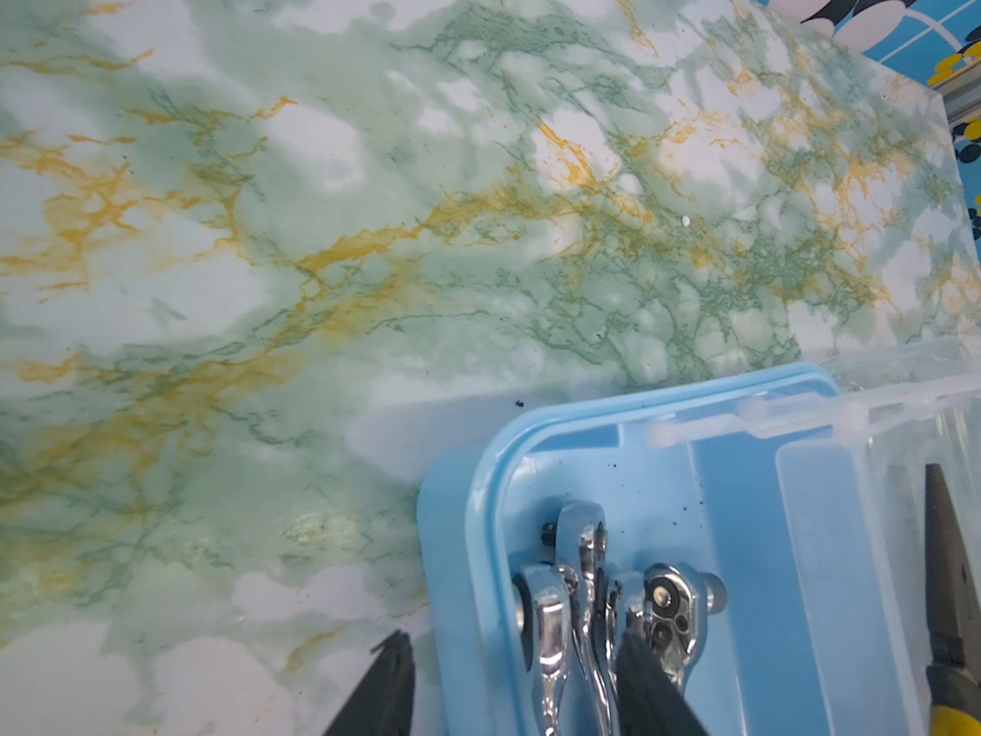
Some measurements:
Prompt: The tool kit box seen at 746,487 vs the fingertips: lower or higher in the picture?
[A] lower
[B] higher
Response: [B] higher

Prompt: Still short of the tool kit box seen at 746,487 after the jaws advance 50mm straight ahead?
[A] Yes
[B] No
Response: [A] Yes

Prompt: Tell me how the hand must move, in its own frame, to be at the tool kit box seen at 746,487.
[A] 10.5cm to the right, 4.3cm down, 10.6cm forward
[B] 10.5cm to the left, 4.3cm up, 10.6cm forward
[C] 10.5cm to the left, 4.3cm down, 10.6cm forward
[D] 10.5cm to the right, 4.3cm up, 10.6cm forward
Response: [A] 10.5cm to the right, 4.3cm down, 10.6cm forward

